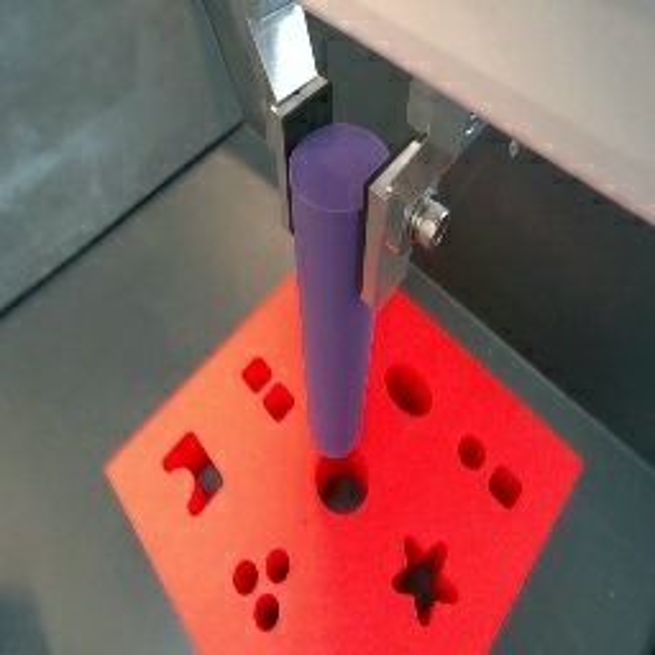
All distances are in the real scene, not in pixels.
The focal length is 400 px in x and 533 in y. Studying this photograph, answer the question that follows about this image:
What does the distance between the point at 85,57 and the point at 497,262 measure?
17.66 inches

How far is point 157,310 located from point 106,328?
0.166 feet

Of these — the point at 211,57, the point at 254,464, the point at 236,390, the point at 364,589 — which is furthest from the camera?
the point at 211,57

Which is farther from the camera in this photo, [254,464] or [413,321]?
[413,321]

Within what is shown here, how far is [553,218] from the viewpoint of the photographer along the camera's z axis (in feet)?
0.861

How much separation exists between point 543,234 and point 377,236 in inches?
8.25

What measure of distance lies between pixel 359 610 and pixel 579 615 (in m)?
0.156

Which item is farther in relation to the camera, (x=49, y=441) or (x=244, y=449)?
(x=49, y=441)

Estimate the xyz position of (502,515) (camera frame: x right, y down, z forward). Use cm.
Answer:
(11.3, 8.8, 24.6)

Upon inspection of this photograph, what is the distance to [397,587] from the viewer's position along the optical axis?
24.3cm

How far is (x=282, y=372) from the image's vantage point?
0.975ft

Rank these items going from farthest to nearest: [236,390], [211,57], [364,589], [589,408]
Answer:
[211,57]
[589,408]
[236,390]
[364,589]

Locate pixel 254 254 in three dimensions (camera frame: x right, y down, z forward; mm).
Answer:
(-69, -58, 422)

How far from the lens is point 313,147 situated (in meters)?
0.130

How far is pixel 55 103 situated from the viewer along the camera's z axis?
16.41 inches

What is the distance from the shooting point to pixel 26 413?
1.160ft

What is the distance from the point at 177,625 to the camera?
27.5cm

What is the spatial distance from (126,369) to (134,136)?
21.5cm

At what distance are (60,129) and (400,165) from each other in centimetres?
44.4

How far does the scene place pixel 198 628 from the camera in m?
0.228

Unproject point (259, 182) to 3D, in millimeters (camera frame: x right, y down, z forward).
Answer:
(-71, -127, 468)

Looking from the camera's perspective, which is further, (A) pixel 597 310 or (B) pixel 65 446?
(B) pixel 65 446

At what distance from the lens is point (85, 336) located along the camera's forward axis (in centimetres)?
38.8
